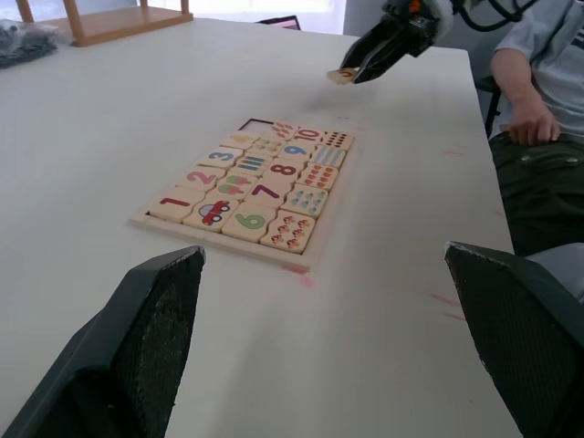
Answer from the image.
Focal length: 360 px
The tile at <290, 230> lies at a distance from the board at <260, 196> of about 4cm.
